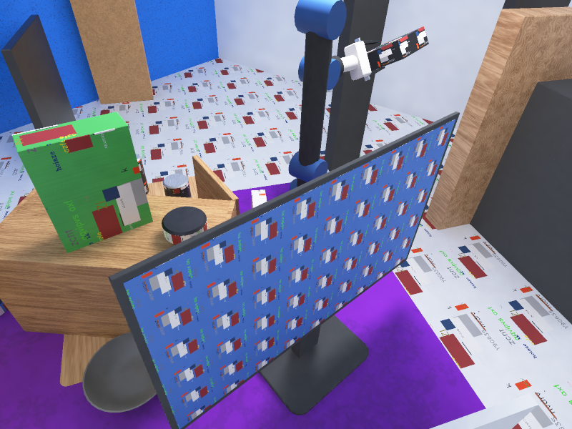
Of point [515, 166] and the bowl @ [117, 377], nearest the camera position is the bowl @ [117, 377].
The box @ [86, 178] is at a depth of 62.7 cm.
In this image, the depth of the can @ [184, 224] is roughly 70.5 cm.
Relative to the camera, point [179, 191] sits at a depth of 107.8 cm.
The distance from the camera to point [149, 164] is 258.3 cm.
Between point [136, 171] and point [360, 345], the one lying at greater depth is point [360, 345].
